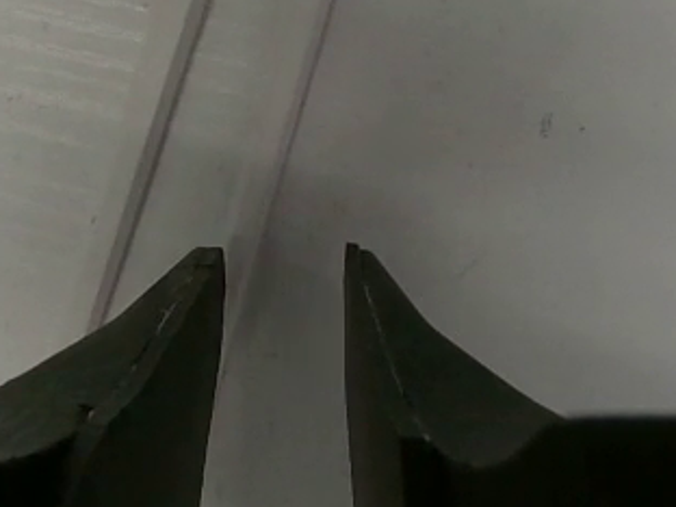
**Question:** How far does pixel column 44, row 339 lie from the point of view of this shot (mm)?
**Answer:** 170mm

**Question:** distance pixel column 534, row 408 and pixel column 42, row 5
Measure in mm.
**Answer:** 106mm

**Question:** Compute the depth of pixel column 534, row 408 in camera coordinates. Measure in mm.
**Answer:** 85mm

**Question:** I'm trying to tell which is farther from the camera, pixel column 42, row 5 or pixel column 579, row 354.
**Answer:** pixel column 579, row 354

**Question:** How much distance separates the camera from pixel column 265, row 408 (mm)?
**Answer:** 178mm

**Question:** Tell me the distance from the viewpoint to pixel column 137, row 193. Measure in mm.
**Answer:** 157mm

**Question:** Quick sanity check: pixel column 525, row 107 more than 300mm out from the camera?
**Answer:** no

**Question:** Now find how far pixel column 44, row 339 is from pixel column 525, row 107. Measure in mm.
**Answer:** 104mm

